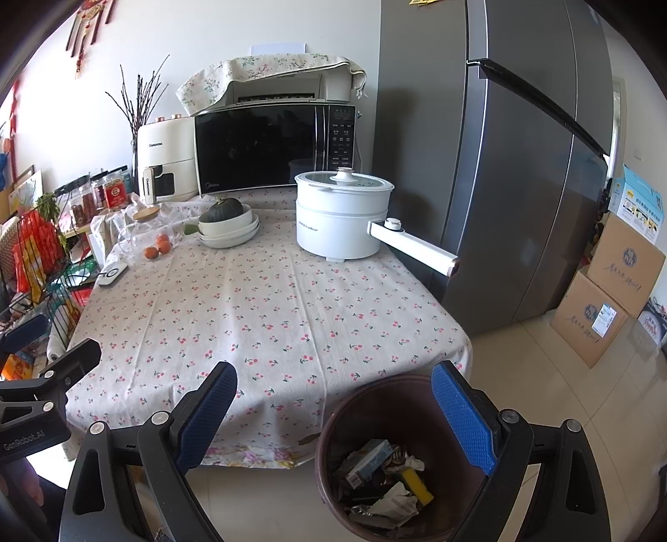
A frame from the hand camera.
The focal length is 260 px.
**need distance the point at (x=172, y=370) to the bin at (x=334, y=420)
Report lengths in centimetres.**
roughly 24.8 cm

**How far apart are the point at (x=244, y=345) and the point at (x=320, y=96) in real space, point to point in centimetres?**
roughly 69.1 cm

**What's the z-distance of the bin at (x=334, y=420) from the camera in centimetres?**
roughly 30.4 cm

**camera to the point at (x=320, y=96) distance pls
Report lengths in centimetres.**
roughly 58.4 cm

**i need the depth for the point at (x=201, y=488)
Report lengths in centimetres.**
roughly 39.8 cm

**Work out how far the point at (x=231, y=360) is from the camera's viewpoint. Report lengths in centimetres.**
roughly 33.5 cm

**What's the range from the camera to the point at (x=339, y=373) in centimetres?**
roughly 33.1 cm

